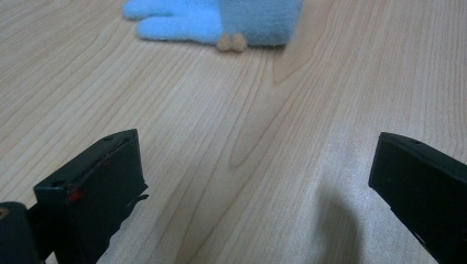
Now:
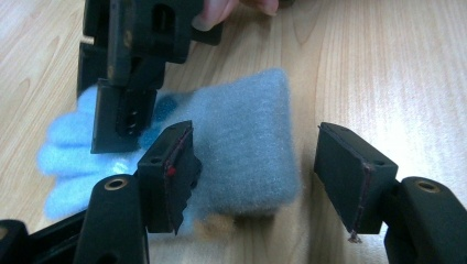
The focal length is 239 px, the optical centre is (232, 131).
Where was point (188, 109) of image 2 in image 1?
out of view
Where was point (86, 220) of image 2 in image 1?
on the gripper
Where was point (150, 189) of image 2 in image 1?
on the gripper
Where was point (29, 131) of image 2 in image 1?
out of view
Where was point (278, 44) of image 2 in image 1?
out of view
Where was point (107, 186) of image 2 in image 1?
on the gripper
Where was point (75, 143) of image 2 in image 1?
out of view
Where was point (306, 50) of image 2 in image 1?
out of view
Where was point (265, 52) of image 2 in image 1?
out of view
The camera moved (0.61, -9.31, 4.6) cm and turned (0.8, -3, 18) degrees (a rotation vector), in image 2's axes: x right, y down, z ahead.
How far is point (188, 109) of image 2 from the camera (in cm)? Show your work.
Match in image 1: out of view, so can't triangulate
Depth by eye ≈ 10.7 cm
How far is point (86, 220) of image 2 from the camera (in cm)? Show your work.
Match in image 1: it moves with the camera, so can't triangulate
Depth by eye ≈ 5.2 cm
